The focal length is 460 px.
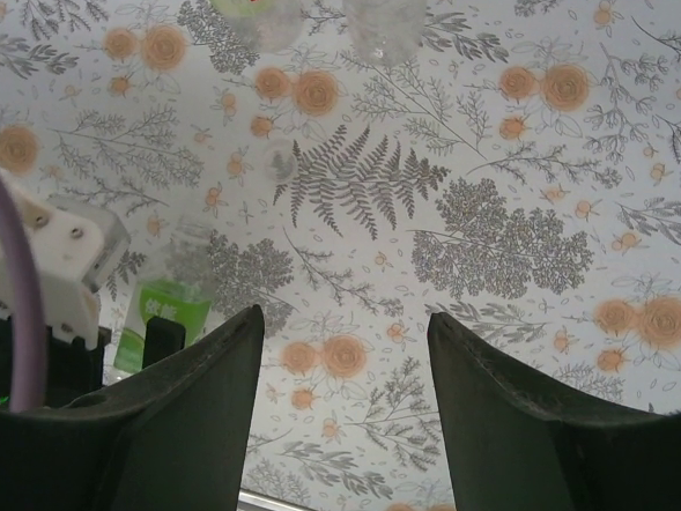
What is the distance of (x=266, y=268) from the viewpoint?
0.417 metres

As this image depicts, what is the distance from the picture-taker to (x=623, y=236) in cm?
38.6

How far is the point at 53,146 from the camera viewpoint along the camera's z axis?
433mm

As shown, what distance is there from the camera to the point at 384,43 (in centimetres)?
37.0

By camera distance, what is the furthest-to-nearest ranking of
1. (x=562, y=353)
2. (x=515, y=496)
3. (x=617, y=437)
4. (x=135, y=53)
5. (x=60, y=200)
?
(x=135, y=53) → (x=562, y=353) → (x=60, y=200) → (x=515, y=496) → (x=617, y=437)

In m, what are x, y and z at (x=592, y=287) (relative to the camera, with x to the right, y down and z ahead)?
(0.220, 0.028, 0.390)

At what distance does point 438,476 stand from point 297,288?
0.215 metres

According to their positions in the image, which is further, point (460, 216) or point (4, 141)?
point (4, 141)

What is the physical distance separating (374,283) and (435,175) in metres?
0.110

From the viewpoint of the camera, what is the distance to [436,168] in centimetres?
39.9

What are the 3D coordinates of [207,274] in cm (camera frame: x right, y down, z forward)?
(-12.3, 1.8, 42.3)

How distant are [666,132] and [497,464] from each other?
41.7 centimetres

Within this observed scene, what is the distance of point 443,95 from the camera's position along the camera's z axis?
39.6cm

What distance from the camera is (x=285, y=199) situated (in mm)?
413

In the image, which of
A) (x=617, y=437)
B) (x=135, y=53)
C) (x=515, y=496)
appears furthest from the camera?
(x=135, y=53)

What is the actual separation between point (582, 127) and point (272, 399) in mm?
367

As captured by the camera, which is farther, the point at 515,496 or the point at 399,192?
the point at 399,192

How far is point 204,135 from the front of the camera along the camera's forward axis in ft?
1.372

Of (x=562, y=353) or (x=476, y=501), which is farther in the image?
(x=562, y=353)

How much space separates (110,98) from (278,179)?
176 millimetres

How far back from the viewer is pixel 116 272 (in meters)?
0.431

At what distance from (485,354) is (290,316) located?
0.326 metres

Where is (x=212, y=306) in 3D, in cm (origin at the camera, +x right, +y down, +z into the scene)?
(-11.9, 4.8, 42.3)
